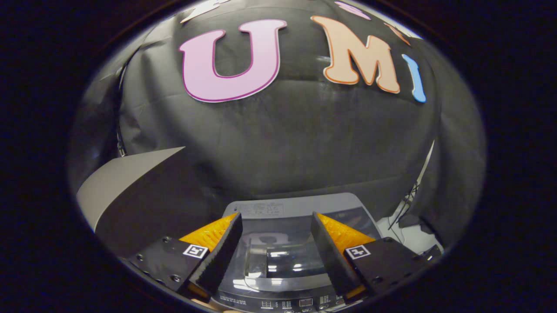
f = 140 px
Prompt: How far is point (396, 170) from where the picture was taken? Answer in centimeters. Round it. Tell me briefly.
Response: Somewhere near 47cm.

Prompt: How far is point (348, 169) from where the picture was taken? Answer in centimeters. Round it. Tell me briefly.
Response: Somewhere near 43cm.

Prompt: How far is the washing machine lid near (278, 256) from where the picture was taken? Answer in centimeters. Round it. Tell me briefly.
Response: Somewhere near 21cm.

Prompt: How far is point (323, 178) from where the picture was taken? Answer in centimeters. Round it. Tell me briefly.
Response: Somewhere near 43cm.

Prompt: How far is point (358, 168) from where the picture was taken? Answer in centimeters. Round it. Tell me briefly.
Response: Somewhere near 43cm.

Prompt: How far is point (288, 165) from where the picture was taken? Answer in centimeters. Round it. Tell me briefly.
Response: Somewhere near 40cm.

